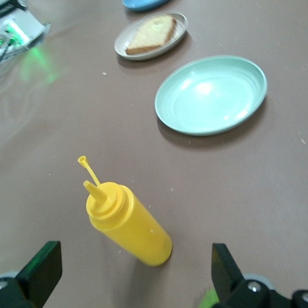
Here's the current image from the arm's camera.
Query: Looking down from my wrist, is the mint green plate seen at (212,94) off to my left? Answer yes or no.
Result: No.
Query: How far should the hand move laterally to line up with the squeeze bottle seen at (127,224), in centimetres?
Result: About 1.5 centimetres to the left.
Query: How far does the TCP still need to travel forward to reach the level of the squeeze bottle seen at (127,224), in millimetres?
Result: Still 71 millimetres.
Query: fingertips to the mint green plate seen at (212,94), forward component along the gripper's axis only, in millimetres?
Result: I'd say 338 millimetres.
